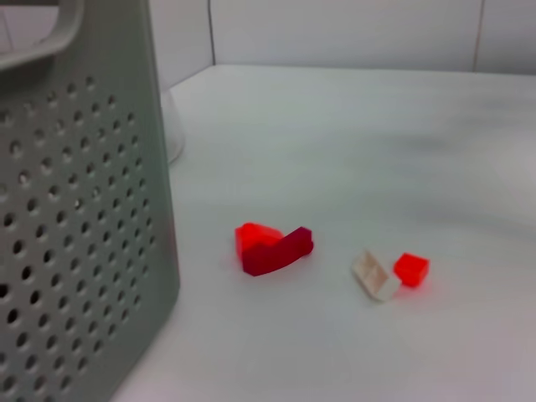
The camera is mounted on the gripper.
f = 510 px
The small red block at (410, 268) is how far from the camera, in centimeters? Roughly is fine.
29 centimeters

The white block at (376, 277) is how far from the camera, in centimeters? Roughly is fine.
29 centimeters

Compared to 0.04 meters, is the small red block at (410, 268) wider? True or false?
False

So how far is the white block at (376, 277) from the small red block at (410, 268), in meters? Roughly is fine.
0.02 meters

